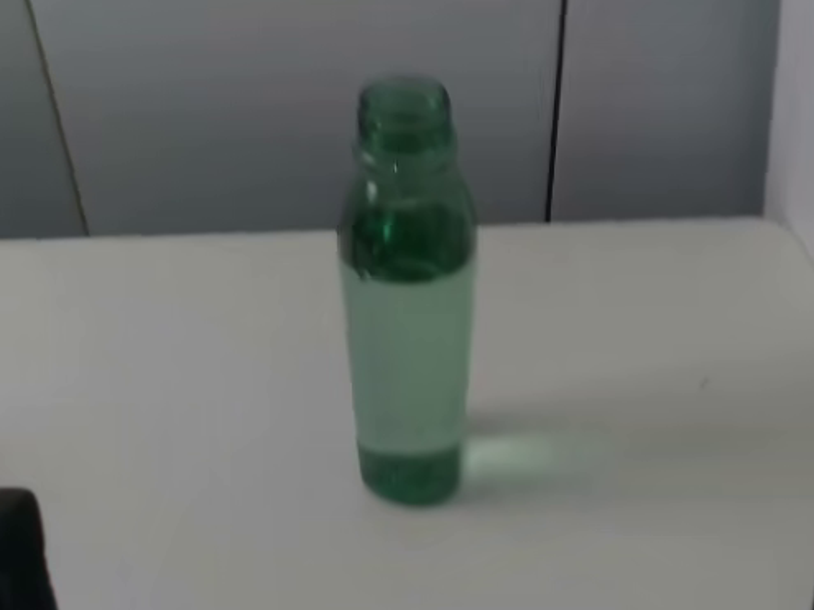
Q: Would you mind estimating how wide the bottle seen at (410, 227) is?
A. 0.03 m
B. 0.02 m
C. 0.06 m
D. 0.01 m
A: C
